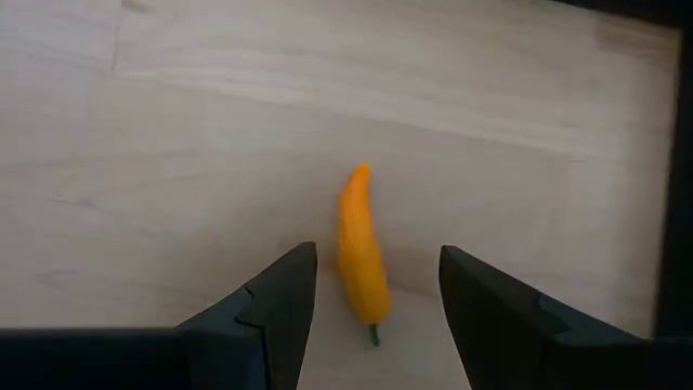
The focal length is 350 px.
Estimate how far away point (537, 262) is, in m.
0.14
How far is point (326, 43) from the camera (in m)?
0.13
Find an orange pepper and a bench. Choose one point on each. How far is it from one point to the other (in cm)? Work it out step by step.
Orange pepper: at (363, 249), depth ≈ 11.7 cm
Bench: at (162, 129), depth ≈ 12.1 cm
Offset in the image plane ≈ 8.1 cm
Depth offset = 12.1 - 11.7 = 0.4 cm
Straight-line distance = √(offset in the image plane² + depth offset²) = √(8.1² + 0.4²) = 8.1 cm
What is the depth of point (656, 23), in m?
0.14
